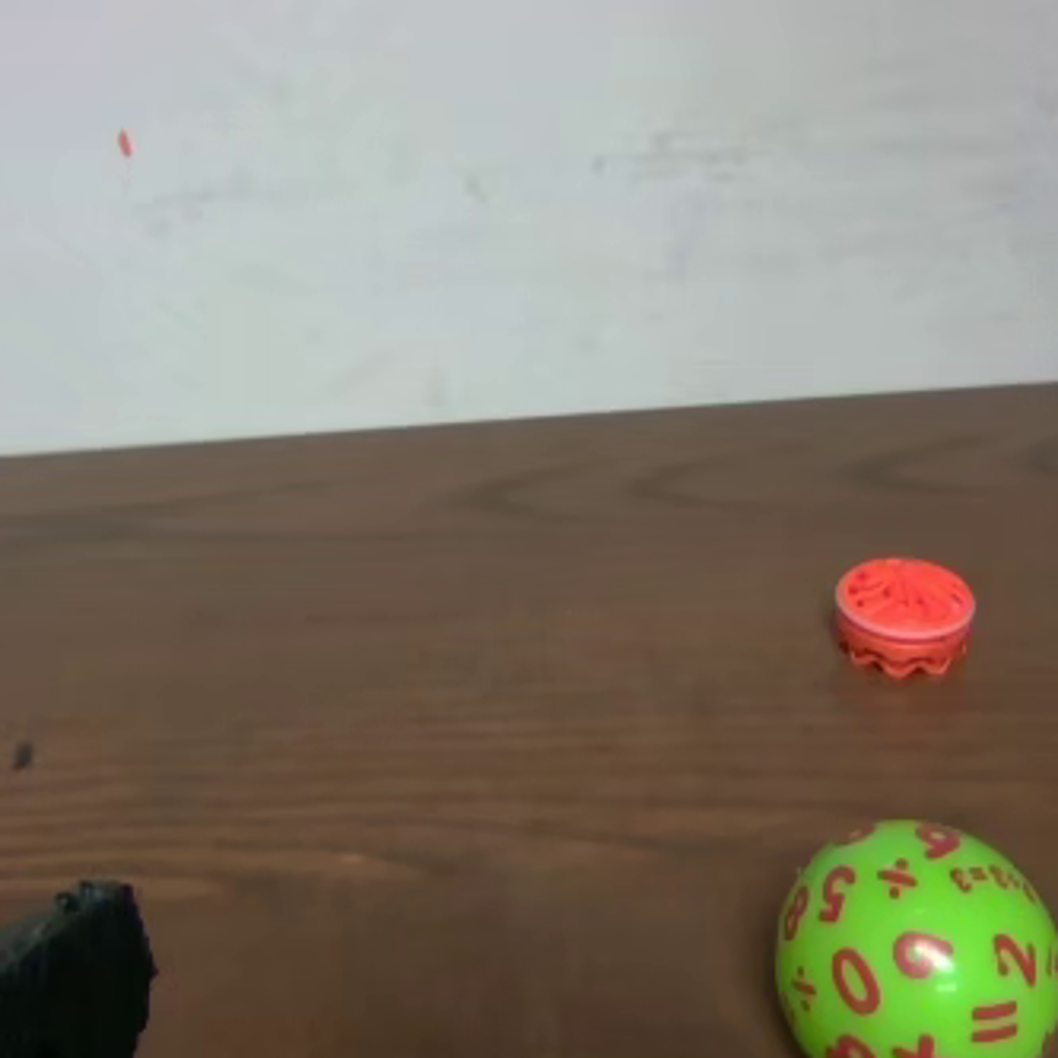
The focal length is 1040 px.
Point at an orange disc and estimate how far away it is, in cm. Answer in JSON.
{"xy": [903, 598], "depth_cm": 39.1}
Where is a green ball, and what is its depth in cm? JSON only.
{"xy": [916, 957], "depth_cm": 21.4}
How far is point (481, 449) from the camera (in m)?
0.573
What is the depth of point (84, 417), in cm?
59.0
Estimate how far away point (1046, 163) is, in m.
0.548
